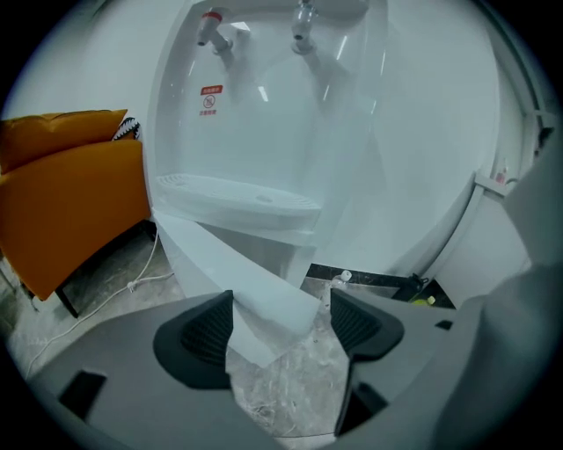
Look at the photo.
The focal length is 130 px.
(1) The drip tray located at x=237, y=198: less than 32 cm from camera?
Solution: yep
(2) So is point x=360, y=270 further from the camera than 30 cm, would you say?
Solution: yep
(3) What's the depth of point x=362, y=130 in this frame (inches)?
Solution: 4.2
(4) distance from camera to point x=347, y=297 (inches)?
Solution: 2.7
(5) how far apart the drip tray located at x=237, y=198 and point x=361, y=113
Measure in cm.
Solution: 15.6
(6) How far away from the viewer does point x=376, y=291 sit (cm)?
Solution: 60.7
